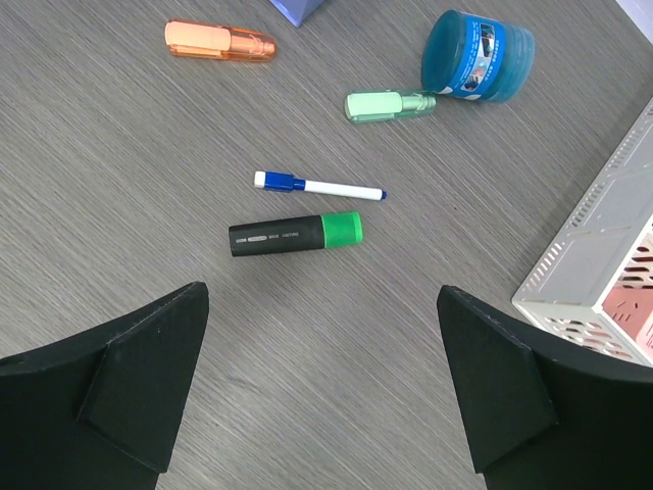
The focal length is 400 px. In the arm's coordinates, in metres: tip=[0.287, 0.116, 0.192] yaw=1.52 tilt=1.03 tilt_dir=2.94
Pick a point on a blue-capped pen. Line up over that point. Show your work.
Blue-capped pen: pixel (270, 181)
Where the gripper would land: (271, 295)
Offset right in the image ≈ -0.004 m
Offset up in the image ≈ 0.090 m
Image right, in the arm's axes = (cos(yaw), sin(yaw)) = (cos(1.52), sin(1.52)) = (0.051, 0.999)
Image up, in the arm's axes = (-sin(yaw), cos(yaw)) = (-0.999, 0.051)
Move = offset right * image right + offset up * image up = -0.004 * (0.051, 0.999) + 0.090 * (-0.999, 0.051) = (-0.090, 0.001) m
Target = tip + move = (0.287, 0.116) + (-0.090, 0.001) = (0.197, 0.117) m
Distance to move = sqrt((-0.090)^2 + 0.001^2) = 0.090 m
Already lined up (within 0.02 m)? 0.090 >= 0.02, so no
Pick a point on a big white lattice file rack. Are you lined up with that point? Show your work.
Big white lattice file rack: pixel (599, 255)
Where the gripper would land: (271, 295)
Offset right in the image ≈ 0.256 m
Offset up in the image ≈ 0.032 m
Image right, in the arm's axes = (cos(yaw), sin(yaw)) = (cos(1.52), sin(1.52)) = (0.051, 0.999)
Image up, in the arm's axes = (-sin(yaw), cos(yaw)) = (-0.999, 0.051)
Move = offset right * image right + offset up * image up = 0.256 * (0.051, 0.999) + 0.032 * (-0.999, 0.051) = (-0.019, 0.257) m
Target = tip + move = (0.287, 0.116) + (-0.019, 0.257) = (0.268, 0.373) m
Distance to move = sqrt((-0.019)^2 + 0.257^2) = 0.258 m
Lined up (within 0.02 m)? 0.258 >= 0.02, so no
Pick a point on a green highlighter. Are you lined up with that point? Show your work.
Green highlighter: pixel (365, 106)
Where the gripper would land: (271, 295)
Offset right in the image ≈ 0.075 m
Offset up in the image ≈ 0.160 m
Image right, in the arm's axes = (cos(yaw), sin(yaw)) = (cos(1.52), sin(1.52)) = (0.051, 0.999)
Image up, in the arm's axes = (-sin(yaw), cos(yaw)) = (-0.999, 0.051)
Move = offset right * image right + offset up * image up = 0.075 * (0.051, 0.999) + 0.160 * (-0.999, 0.051) = (-0.156, 0.083) m
Target = tip + move = (0.287, 0.116) + (-0.156, 0.083) = (0.131, 0.199) m
Distance to move = sqrt((-0.156)^2 + 0.083^2) = 0.177 m
Lined up (within 0.02 m)? 0.177 >= 0.02, so no
